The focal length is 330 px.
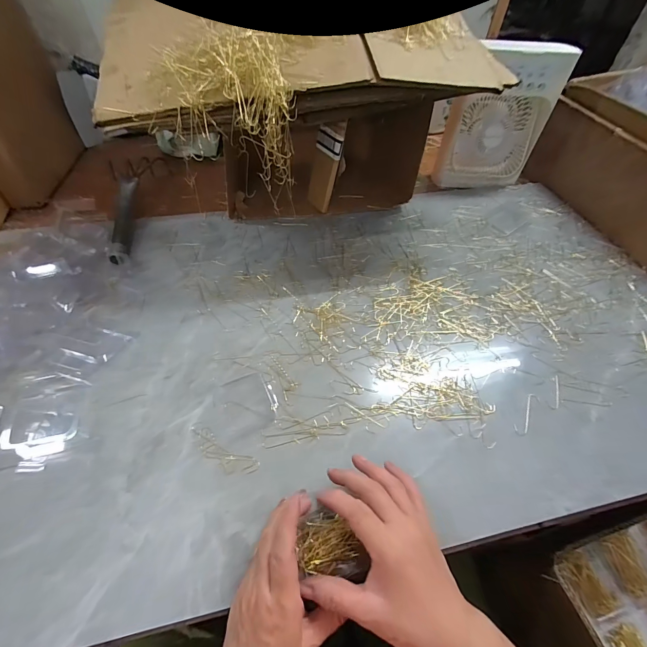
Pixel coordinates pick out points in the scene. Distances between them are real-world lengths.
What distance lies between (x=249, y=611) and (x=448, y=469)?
23.3cm

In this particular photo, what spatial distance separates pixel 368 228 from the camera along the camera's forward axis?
0.635 m

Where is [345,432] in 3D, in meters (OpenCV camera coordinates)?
(0.026, 0.126, 0.384)

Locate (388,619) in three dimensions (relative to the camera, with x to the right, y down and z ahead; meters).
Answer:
(0.047, 0.217, 0.242)

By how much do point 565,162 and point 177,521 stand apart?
3.205ft

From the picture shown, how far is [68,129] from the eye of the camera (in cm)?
75.5

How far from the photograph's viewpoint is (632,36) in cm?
122.8

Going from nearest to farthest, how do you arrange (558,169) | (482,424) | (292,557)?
(292,557), (482,424), (558,169)

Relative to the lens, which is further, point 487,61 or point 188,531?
point 487,61

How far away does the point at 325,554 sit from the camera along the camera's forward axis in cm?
30.0

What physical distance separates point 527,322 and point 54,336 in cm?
67.7

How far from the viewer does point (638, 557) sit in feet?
1.658

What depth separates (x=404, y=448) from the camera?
37.5 cm

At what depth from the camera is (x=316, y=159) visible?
2.035 ft

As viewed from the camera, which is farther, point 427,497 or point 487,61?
point 487,61

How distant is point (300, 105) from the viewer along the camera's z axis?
1.369 feet

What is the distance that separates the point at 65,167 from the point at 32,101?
12.5 cm

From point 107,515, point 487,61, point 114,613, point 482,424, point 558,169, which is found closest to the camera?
point 114,613

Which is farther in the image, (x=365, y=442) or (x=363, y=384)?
(x=363, y=384)

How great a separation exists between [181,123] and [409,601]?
52.1 centimetres

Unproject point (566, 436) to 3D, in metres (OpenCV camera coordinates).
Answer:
(0.290, 0.135, 0.396)

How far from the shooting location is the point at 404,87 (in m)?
0.412

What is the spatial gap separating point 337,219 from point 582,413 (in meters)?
0.497
